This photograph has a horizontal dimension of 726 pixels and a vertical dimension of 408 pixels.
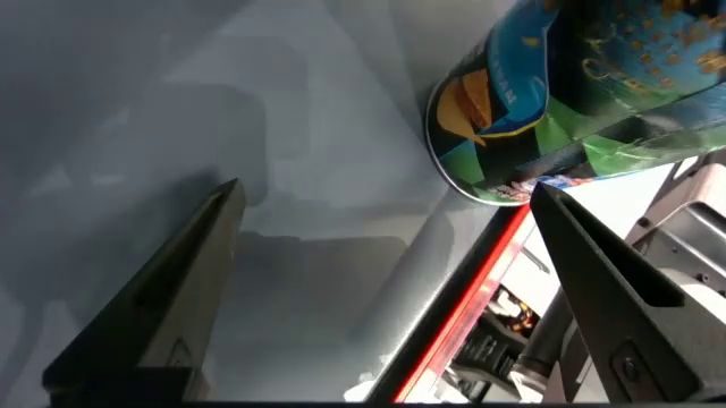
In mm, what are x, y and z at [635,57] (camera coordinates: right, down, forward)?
(63, -36, 85)

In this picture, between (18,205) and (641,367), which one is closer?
(641,367)

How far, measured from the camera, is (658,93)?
8.7cm

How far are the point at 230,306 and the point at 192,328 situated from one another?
0.162 ft

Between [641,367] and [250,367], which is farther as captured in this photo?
[250,367]

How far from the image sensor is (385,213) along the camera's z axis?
0.156 meters

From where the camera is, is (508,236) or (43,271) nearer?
(43,271)

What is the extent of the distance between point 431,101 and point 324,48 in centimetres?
5.2

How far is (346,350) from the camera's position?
146 millimetres

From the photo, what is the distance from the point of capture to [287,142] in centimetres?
15.0

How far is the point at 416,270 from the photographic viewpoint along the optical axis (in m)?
0.159

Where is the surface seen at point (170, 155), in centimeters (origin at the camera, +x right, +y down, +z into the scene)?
(-7.3, -2.1, 14.0)

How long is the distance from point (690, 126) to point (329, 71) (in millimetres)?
123

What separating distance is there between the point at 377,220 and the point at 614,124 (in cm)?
8.7

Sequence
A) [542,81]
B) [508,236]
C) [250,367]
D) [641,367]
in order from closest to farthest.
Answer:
[641,367] → [542,81] → [250,367] → [508,236]

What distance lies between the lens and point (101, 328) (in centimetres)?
7.2

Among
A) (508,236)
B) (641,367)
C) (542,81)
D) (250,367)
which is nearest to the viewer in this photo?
(641,367)

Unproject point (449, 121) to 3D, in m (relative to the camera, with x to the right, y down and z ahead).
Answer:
(0.035, -0.036, 0.149)

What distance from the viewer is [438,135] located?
0.158 m

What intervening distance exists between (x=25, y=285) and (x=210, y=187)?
0.067m

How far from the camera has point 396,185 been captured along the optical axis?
159 mm

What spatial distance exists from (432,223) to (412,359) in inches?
2.26

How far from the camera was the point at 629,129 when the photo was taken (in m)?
0.098
